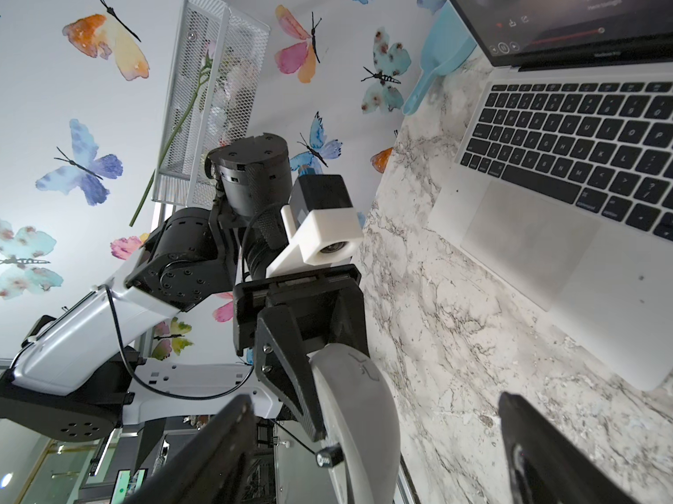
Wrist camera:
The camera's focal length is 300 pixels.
distance the point at (589, 320) to the point at (255, 198) (centimeters) = 28.0
farther of the point at (255, 198) and the point at (96, 281) = point at (96, 281)
the point at (158, 82) depth estimate (centimeters) = 56.3
far object the point at (589, 320) vs the point at (501, 354) = point at (501, 354)
closer to camera (the point at (569, 444) vs the point at (219, 230)) = point at (569, 444)
